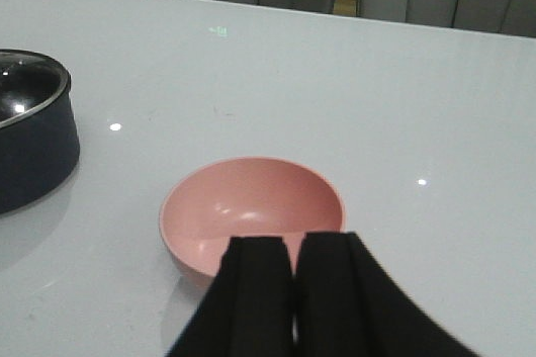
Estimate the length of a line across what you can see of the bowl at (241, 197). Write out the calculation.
True span ≈ 13.3 cm
Edge pixels: (160, 229), (340, 200)
Span in pixels = √((340 - 160)² + (229 - 200)²) = 182 px
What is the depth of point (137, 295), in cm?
36.5
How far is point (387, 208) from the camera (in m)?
0.452
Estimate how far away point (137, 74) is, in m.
0.673
